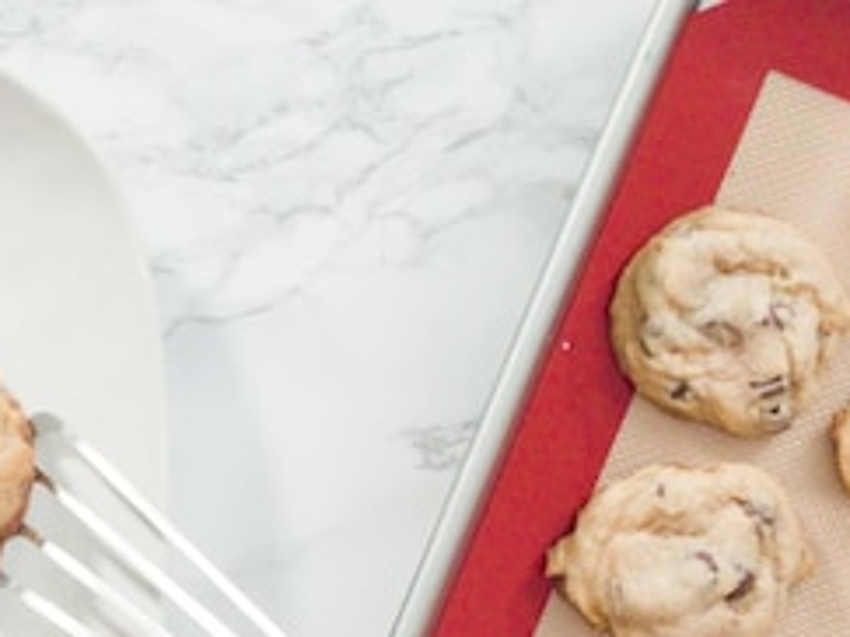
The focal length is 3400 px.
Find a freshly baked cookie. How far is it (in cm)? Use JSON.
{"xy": [683, 561], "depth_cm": 93.9}
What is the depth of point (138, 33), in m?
1.05
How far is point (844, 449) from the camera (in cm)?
96.1
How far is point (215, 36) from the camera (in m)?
1.05
